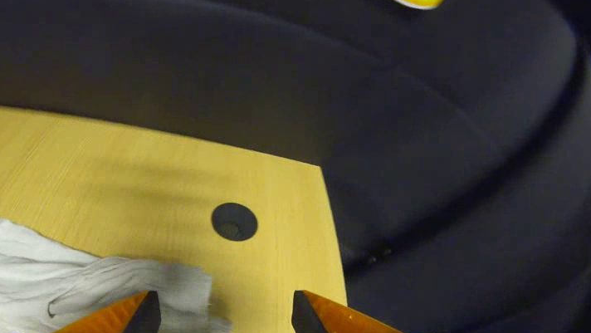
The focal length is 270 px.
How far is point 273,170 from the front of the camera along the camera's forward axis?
15.00 inches

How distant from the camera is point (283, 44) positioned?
0.757 feet

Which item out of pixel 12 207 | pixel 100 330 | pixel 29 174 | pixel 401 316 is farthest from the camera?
pixel 401 316

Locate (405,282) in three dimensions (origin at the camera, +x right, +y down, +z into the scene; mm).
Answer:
(223, 235, 428)

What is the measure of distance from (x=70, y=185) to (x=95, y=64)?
0.16m

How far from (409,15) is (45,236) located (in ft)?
1.45

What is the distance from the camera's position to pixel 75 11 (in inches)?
5.38

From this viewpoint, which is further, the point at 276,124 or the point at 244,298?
the point at 276,124

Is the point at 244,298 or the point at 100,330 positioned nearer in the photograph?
the point at 100,330

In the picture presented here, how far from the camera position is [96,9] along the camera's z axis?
14.6 cm

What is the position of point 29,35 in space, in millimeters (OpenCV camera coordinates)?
(-251, -168, 131)

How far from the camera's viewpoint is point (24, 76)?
6.80 inches

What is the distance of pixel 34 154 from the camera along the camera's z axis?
21.4 cm

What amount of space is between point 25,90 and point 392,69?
1.478ft

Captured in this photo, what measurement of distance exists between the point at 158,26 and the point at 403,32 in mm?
239

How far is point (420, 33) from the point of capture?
22.7 centimetres

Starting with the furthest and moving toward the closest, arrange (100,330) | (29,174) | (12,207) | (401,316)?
(401,316), (29,174), (12,207), (100,330)

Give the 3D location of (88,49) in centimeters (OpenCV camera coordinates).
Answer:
(-19.3, -14.2, 18.0)

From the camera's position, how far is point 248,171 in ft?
1.18

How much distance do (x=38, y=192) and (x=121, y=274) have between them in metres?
0.15

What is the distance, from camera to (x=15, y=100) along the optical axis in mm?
198

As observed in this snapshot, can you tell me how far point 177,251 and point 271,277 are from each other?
102 mm
